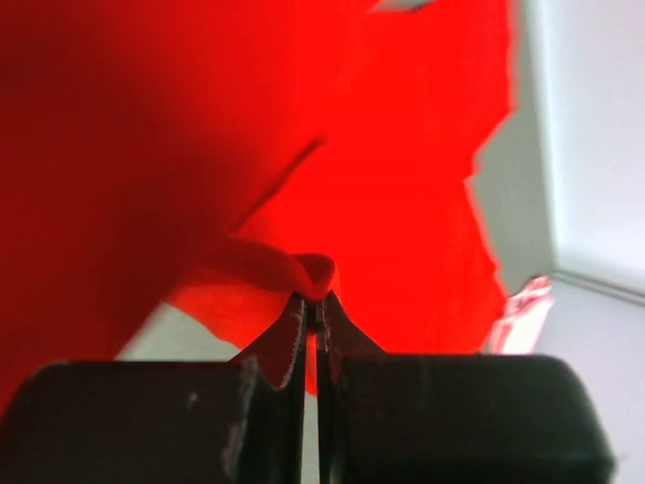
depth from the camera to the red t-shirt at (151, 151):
171 millimetres
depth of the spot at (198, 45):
174 millimetres
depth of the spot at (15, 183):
137 millimetres
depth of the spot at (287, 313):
111 millimetres
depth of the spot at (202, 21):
173 millimetres
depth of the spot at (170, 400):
31 millimetres
